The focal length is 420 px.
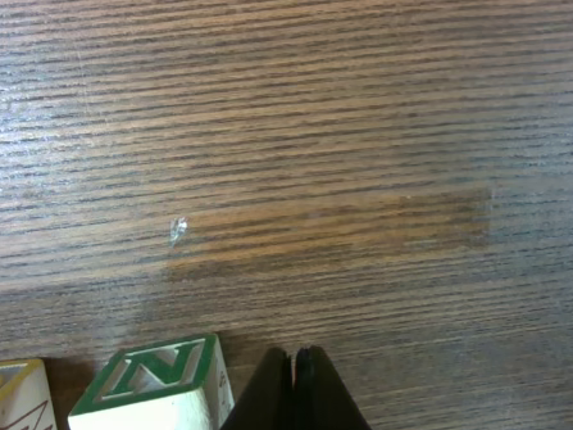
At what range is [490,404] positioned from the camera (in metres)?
0.126

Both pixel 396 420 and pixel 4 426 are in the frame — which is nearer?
pixel 4 426

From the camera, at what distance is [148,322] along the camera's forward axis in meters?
0.116

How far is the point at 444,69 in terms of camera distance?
0.111m

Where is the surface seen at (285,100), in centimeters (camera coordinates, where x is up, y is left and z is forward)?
(3.0, 0.0, 11.0)

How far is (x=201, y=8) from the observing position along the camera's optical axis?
106mm

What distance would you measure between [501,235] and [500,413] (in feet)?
0.188

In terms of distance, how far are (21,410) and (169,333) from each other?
3.8 centimetres

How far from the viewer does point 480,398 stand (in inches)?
4.95

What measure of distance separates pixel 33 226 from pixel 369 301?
94 mm

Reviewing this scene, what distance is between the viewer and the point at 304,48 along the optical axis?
0.356ft

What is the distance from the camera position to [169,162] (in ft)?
0.363

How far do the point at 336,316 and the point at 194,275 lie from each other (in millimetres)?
42

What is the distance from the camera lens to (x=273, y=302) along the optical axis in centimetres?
11.7

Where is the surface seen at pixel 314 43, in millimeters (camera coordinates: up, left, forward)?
(45, -7, 109)

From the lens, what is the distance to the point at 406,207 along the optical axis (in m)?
0.116

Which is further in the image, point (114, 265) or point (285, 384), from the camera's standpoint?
point (114, 265)

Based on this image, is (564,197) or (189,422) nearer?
(189,422)

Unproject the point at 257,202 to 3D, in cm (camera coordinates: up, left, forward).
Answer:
(0.3, 0.8, 11.3)
